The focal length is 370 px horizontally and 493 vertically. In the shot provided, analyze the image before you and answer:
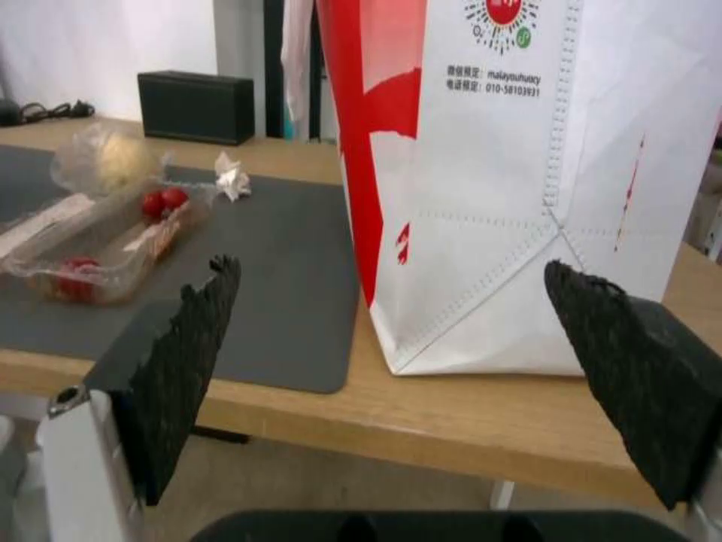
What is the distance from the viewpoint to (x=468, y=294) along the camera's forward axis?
26.3cm

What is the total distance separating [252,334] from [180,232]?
0.185m

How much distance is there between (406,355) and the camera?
281 millimetres

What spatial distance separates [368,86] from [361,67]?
1.2cm

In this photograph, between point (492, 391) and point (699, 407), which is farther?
point (492, 391)

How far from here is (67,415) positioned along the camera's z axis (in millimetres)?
67

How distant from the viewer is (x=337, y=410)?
0.261m

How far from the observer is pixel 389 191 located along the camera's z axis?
0.255 m

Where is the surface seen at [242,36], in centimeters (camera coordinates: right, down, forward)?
(-31.3, -45.8, 94.3)

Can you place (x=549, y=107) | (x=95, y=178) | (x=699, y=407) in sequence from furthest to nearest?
(x=95, y=178) > (x=549, y=107) > (x=699, y=407)

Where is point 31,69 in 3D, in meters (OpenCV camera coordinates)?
(-0.812, -0.372, 0.889)

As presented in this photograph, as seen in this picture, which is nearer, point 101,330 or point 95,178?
point 101,330

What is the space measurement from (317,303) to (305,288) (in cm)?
2.5

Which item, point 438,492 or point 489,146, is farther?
point 438,492

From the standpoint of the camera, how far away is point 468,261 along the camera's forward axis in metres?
0.256

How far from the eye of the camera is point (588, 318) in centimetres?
10.2

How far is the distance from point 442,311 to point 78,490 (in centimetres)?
23.4

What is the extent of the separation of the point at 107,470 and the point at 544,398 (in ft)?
0.953

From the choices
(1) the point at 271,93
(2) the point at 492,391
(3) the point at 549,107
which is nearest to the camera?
(3) the point at 549,107

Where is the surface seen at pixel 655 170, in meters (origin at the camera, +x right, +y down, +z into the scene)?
(0.199, -0.052, 0.249)

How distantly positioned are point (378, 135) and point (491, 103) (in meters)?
0.073

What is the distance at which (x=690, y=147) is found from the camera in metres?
0.249

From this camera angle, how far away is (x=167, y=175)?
0.586 meters
